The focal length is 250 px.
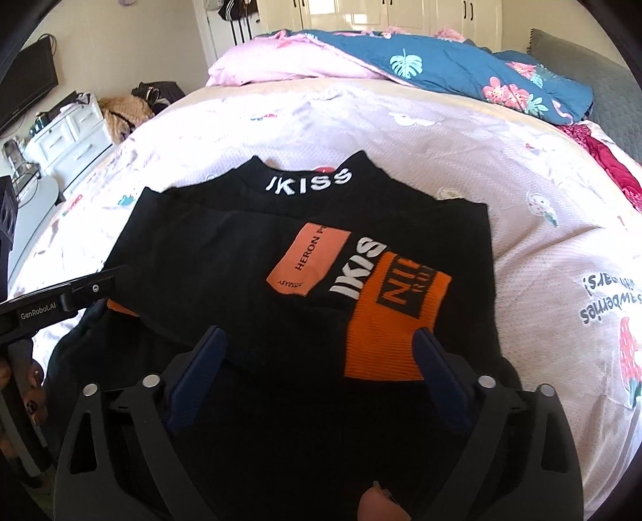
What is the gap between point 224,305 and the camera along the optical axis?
0.551 feet

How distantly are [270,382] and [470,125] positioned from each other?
50.0cm

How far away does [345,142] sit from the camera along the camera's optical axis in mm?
323

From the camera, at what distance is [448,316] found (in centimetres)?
14.7

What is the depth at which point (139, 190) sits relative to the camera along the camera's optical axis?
0.304 metres

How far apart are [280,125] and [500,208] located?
1.198 feet

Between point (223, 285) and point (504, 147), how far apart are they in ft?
1.543

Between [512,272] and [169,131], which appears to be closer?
[512,272]

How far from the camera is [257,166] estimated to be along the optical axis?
0.271 meters

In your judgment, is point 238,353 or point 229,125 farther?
point 229,125

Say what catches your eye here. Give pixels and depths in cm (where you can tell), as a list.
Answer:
- orange cuff (393,320): 14.4 cm
- bed (542,248)

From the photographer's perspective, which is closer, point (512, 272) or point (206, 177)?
point (512, 272)

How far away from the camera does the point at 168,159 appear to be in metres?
0.361

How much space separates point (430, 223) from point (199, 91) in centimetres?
132.2

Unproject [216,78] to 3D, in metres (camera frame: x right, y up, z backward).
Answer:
(-0.498, 0.893, -0.860)

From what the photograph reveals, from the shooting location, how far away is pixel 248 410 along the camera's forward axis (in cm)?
12.5

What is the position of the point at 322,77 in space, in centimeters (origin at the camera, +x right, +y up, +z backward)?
(1.1, 73.0, -76.3)

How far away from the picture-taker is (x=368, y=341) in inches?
5.44
